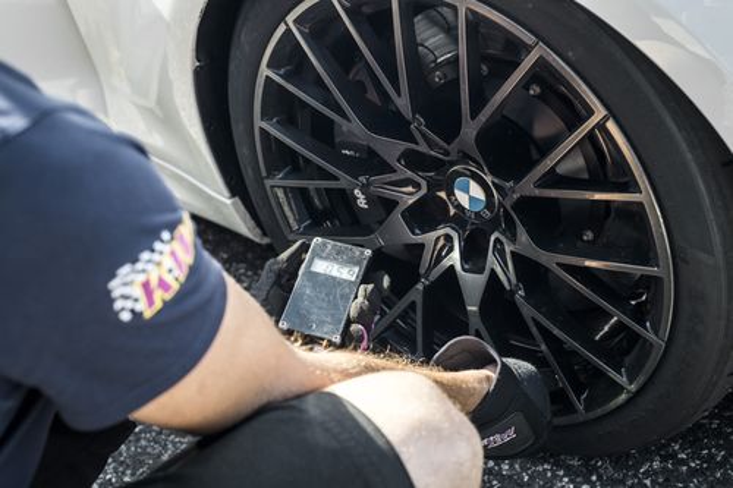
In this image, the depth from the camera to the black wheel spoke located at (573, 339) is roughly 170.2 cm.
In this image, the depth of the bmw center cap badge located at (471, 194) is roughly 170.2 cm.
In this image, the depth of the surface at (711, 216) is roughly 151.3 cm.
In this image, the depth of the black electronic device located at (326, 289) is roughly 180.9 cm.
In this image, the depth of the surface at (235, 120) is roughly 188.9 cm.
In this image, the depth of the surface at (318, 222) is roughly 195.3 cm.
